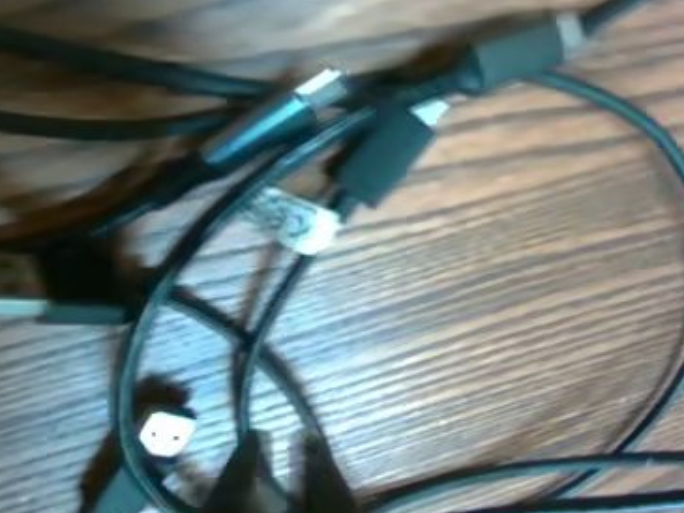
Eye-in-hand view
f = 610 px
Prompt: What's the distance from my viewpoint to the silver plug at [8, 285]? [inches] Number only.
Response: 4.0

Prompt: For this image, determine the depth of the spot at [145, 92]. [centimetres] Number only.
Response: 11.3

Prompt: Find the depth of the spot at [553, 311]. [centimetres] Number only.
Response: 17.2

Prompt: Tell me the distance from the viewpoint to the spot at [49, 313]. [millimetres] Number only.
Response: 106

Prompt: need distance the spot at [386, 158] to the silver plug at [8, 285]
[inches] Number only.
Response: 3.0

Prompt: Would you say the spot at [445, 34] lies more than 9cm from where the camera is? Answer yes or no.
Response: Yes

